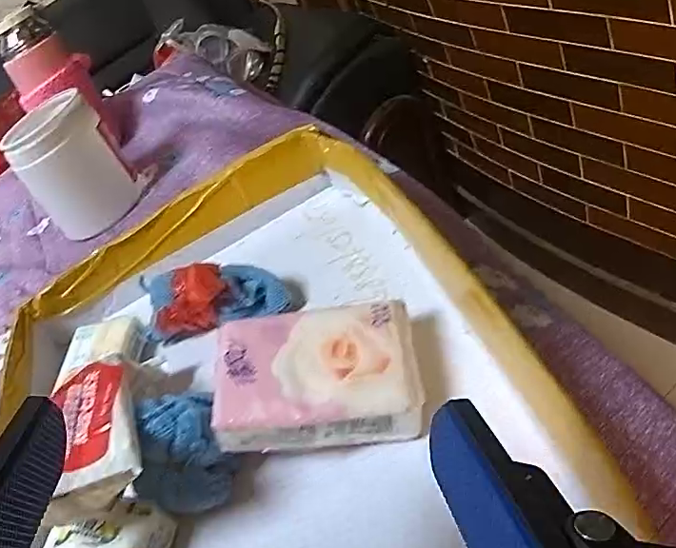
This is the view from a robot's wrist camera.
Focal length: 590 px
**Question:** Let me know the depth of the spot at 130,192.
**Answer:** 46.4 centimeters

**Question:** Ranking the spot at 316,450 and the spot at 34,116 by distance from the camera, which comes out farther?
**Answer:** the spot at 34,116

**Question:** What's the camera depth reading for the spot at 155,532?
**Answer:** 21.1 centimeters

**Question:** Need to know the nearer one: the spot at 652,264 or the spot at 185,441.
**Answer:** the spot at 185,441

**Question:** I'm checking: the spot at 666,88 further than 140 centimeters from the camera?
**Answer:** no

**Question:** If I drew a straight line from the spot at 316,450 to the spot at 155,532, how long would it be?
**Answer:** 7.4 centimeters

